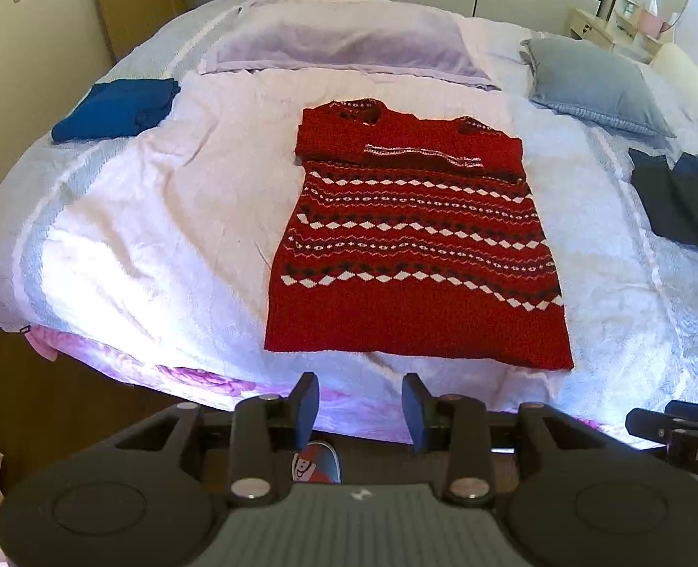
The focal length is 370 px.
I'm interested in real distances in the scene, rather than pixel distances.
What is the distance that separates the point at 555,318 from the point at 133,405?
42.24 inches

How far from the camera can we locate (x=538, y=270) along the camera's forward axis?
0.51 m

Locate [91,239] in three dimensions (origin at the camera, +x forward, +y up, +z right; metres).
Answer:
(0.489, 0.072, -0.413)

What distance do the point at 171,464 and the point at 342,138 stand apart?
655 millimetres

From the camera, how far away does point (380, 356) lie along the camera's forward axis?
0.46 metres

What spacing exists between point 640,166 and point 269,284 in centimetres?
87.7

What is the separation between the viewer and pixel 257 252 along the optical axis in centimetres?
49.7

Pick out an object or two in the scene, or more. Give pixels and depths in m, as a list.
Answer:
- lilac pillow (337, 46): 0.829 m
- blue folded garment (117, 108): 0.646 m
- slipper (317, 464): 0.860 m
- grey pillow (589, 84): 0.753 m
- red sweater (418, 251): 0.510 m
- bed (117, 251): 0.487 m

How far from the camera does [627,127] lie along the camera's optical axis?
751 millimetres

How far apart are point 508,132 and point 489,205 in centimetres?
29.9

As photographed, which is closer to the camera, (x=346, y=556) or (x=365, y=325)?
(x=346, y=556)

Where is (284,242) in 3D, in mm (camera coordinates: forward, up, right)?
(508, 57, -90)

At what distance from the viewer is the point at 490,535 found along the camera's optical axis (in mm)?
46

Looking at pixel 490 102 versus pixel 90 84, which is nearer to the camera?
pixel 490 102

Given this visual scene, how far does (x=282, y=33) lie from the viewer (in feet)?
2.67

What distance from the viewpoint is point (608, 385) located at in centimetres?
44.5

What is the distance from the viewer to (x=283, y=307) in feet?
1.50
